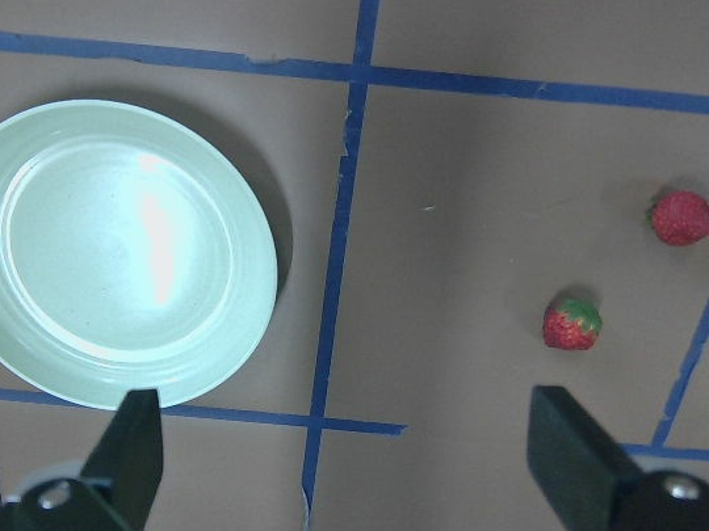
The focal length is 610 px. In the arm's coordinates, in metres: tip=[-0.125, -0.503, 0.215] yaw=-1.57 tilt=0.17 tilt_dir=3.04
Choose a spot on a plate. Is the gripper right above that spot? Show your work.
Plate: at (107, 245)
Spot straight below the gripper: (332, 184)
Gap right in the picture ≈ -0.136 m
Gap up in the picture ≈ -0.036 m
Picture right, in the arm's axes = (cos(yaw), sin(yaw)) = (cos(-1.57), sin(-1.57)) = (0.001, -1.000)
Picture up, in the arm's axes = (-sin(yaw), cos(yaw)) = (1.000, 0.001)
Move = gap right * picture right + gap up * picture up = -0.136 * (0.001, -1.000) + (-0.036) * (1.000, 0.001) = (-0.036, 0.136) m
New position = tip + move = (-0.125, -0.503) + (-0.036, 0.136) = (-0.161, -0.367) m
Distance to move = sqrt((-0.036)^2 + 0.136^2) = 0.141 m
Lined up (within 0.02 m)? 0.141 >= 0.02, so no
